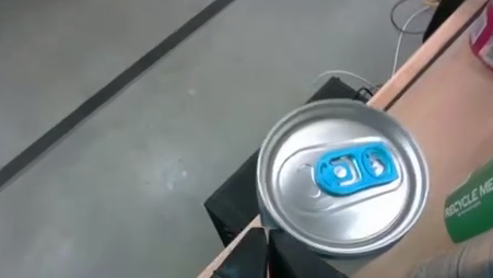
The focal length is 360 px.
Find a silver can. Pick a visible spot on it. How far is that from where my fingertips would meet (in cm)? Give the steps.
Where the fingertips would meet: at (267, 243), depth: about 11.0 cm
Silver can: at (342, 173), depth: about 10.6 cm
Forward = object depth - fingertip depth = 10.6 - 11.0 = -0.4 cm
Right of the fingertips: about 2.2 cm
Down from the fingertips: about -2.2 cm
Total distance = sqrt(forward^2 + right^2 + down^2) = sqrt((-0.4)^2 + 2.2^2 + (-2.2)^2) = 3.1 cm
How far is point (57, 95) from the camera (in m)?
1.535
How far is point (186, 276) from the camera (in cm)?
119.4
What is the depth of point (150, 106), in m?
1.462
